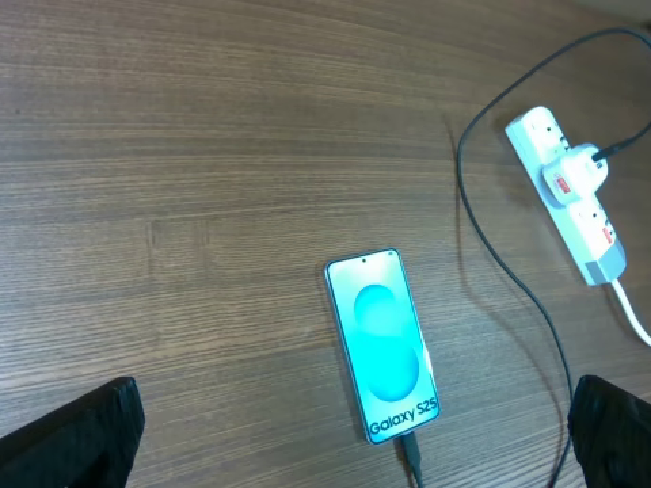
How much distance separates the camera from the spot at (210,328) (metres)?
0.314 metres
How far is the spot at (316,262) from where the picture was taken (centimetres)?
35.5 centimetres
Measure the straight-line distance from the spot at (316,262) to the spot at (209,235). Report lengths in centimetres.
8.5 centimetres
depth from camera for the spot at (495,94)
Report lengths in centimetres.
47.6 centimetres
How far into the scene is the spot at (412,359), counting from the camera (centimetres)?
36.0 centimetres
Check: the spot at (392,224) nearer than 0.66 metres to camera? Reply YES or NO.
YES
